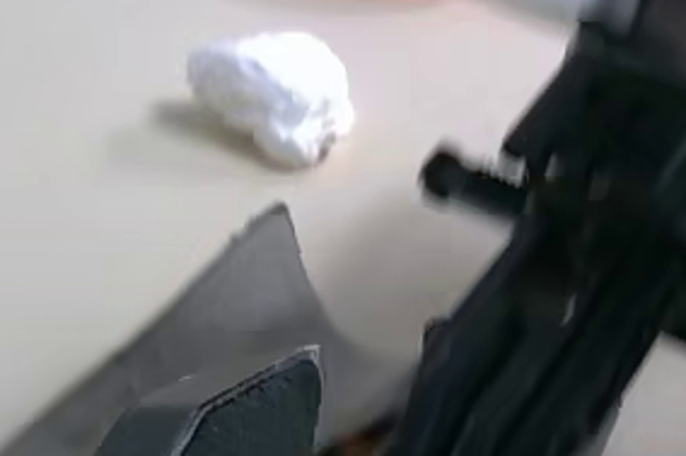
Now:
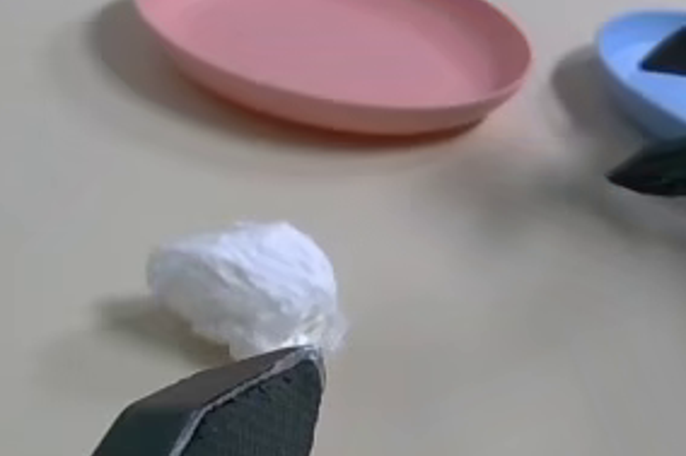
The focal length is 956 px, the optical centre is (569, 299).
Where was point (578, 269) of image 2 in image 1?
hidden
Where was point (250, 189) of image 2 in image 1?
[290, 20]
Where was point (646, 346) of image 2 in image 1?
hidden
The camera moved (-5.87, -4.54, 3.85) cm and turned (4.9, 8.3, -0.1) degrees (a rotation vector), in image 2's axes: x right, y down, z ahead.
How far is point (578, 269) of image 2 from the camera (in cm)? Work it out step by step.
Match in image 1: hidden, so can't triangulate
Depth by eye ≈ 37.7 cm
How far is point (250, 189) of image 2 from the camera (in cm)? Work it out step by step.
Match in image 1: (290, 20)
Lens distortion: small
Without the rotation = (290, 20) rotated by (-4.9, -8.3, 0.1) degrees = (140, 94)
Shift in x = 140 - 250 = -110 px
Pixels from centre = 140 - 569 = -429 px
Depth = (focal length * move right - pixels from centre * move ahead) / shift = (956 * (-5.87) - (-429) * 3.85) / (-110) = (-5611.72 - (-1651.65)) / (-110) = -3960.07 / (-110) = 36.0 cm
